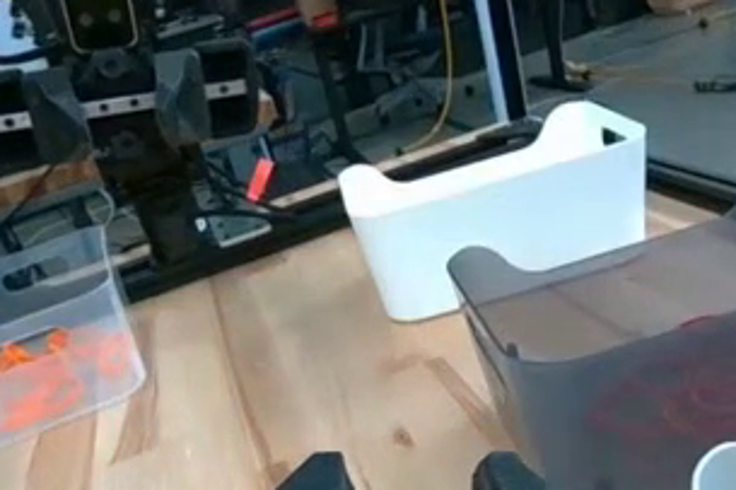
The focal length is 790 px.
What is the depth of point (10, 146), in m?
0.508
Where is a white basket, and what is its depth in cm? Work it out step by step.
Pixel: (541, 203)
Endpoints: (363, 250), (643, 168)
Size in pixels = √((643 - 363)² + (250 - 168)²) = 292 px
Real size ≈ 17.9 cm
Distance from the camera = focal length · real size / size in pixels = 790 · 17.9 / 292 = 48.4 cm
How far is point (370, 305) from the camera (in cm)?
56.4
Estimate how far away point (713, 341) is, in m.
0.282
